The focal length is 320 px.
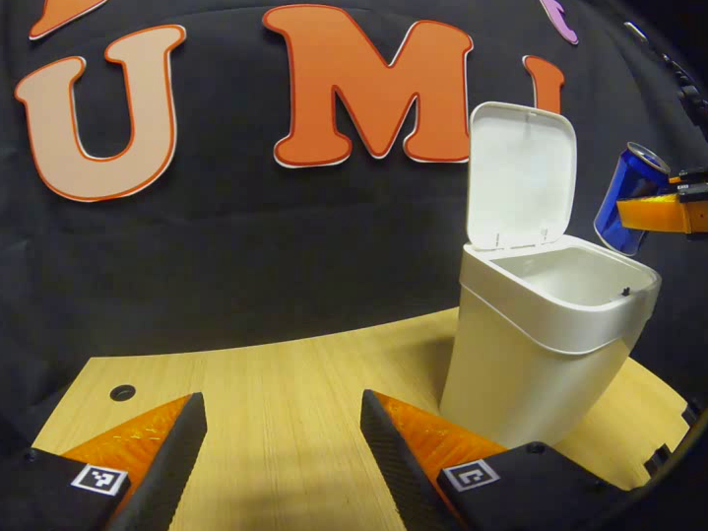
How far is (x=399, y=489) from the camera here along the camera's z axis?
0.086 meters

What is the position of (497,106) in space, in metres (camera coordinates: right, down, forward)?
(0.191, -0.213, 0.314)

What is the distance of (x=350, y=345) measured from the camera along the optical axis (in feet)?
2.088

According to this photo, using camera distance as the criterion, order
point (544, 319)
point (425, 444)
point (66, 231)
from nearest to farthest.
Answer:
point (425, 444) < point (544, 319) < point (66, 231)

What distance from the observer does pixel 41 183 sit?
12.14 inches

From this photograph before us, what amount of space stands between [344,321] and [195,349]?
0.319m

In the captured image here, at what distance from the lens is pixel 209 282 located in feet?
1.669

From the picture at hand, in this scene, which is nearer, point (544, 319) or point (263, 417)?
point (544, 319)

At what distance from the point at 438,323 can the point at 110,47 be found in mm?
881

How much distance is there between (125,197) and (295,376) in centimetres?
46.2

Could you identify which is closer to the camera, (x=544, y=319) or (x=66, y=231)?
(x=544, y=319)

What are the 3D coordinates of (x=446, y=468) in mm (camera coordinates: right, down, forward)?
(33, 68, 74)

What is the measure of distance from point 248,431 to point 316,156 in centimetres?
49.7

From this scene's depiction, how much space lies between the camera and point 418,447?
0.307 feet

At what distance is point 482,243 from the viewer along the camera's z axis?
0.375m

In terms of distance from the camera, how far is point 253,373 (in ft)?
1.759

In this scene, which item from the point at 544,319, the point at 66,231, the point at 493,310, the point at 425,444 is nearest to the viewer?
the point at 425,444

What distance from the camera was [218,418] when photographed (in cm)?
42.1

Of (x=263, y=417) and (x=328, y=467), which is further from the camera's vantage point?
(x=263, y=417)

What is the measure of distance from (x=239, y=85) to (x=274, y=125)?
90mm

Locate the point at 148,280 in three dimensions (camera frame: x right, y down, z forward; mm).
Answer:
(-355, 31, 464)

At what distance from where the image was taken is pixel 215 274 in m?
0.506

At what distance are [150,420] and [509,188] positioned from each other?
429 millimetres
